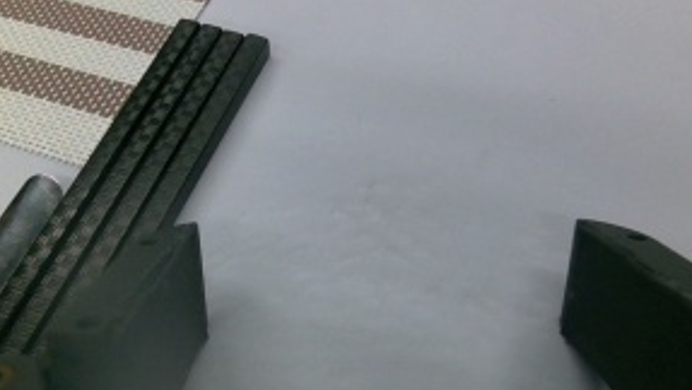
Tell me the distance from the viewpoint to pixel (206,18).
14.8 cm
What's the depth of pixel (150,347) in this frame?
6.9 cm
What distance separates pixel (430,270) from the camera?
11.0 cm
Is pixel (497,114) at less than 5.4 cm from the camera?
nope
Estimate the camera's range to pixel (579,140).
12.8 cm
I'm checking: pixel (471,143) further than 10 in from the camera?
nope
